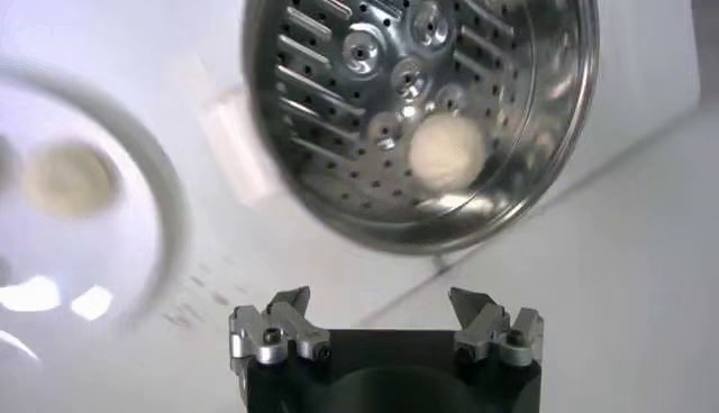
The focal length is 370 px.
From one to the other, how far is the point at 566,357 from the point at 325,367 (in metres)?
0.656

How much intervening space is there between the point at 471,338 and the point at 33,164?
1.604 feet

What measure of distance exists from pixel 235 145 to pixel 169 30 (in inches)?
9.18

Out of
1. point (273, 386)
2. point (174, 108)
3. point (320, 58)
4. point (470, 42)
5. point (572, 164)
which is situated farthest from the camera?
point (572, 164)

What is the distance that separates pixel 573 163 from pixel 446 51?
1.257 ft

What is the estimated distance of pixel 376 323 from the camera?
58.6 cm

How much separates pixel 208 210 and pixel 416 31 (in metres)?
0.325

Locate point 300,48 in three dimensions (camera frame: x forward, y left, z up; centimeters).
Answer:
(32.1, 5.5, 14.0)

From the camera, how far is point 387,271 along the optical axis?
22.48 inches

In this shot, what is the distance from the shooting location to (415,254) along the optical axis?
32.0 centimetres

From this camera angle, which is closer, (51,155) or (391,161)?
(391,161)

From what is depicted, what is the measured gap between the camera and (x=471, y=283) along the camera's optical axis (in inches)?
23.91

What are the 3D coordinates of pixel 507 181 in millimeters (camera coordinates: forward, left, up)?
(371, -143, 30)

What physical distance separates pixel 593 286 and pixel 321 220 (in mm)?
587

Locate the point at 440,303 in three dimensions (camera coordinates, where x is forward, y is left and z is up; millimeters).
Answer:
(606, -126, -151)

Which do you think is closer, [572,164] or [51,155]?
[51,155]

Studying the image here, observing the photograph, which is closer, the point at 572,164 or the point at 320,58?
the point at 320,58

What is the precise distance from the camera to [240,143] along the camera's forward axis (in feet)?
0.933

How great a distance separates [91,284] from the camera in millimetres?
450

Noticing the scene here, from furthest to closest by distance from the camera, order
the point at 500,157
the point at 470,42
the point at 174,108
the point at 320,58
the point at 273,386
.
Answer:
the point at 174,108 > the point at 500,157 > the point at 470,42 > the point at 320,58 > the point at 273,386

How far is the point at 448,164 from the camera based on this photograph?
1.143 feet

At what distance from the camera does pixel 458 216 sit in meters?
0.371

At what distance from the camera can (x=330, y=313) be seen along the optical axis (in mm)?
562
